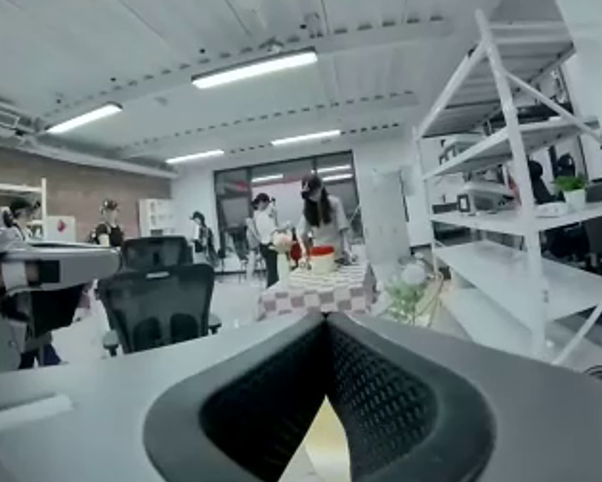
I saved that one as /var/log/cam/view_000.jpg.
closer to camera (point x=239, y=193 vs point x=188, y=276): point x=188, y=276
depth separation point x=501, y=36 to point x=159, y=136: 3.83 m
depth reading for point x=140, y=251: 1.23 m
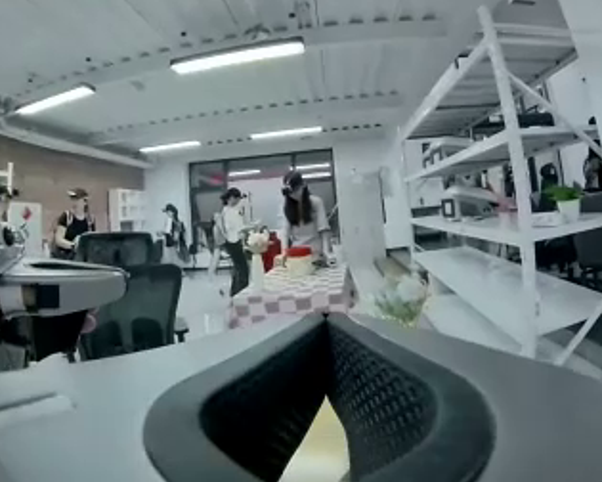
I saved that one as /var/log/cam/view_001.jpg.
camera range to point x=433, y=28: 2.02 m
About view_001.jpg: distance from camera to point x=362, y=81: 3.43 m
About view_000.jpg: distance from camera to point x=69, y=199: 4.15 m
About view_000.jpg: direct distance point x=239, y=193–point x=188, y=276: 4.27 m
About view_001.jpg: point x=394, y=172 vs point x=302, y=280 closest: point x=302, y=280
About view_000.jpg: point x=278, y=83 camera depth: 3.23 m
